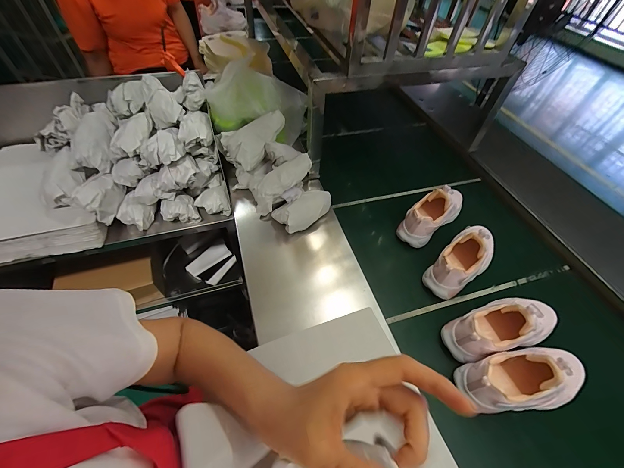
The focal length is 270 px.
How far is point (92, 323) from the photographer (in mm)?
235

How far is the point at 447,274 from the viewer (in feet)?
1.748

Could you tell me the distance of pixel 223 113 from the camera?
684 mm

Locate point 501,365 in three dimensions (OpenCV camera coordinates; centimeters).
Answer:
(30.4, 21.1, 43.8)

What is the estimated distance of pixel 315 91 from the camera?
57.1cm

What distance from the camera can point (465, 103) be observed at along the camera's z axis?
1.120 meters

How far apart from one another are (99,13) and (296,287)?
1531 millimetres

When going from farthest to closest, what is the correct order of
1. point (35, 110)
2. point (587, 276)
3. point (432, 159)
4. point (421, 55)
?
point (432, 159) > point (35, 110) > point (587, 276) > point (421, 55)

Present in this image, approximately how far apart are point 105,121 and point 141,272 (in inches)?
16.65

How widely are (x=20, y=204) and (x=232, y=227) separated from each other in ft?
1.935

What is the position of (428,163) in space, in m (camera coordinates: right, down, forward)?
(0.511, -0.307, 1.198)

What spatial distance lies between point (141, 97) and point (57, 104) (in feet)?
0.717

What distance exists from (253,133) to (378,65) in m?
0.314

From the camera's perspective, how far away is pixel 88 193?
0.594 m

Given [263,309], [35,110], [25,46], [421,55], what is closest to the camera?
[421,55]

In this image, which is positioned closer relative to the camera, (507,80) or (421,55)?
(421,55)

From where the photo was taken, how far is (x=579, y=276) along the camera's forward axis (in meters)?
0.627

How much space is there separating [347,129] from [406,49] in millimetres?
352

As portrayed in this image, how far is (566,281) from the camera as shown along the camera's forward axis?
61.5 centimetres

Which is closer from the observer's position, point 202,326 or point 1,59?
point 202,326

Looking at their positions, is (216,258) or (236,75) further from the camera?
(216,258)

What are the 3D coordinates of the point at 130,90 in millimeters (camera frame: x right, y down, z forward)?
(-456, -360, 687)

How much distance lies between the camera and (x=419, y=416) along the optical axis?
17.5 cm
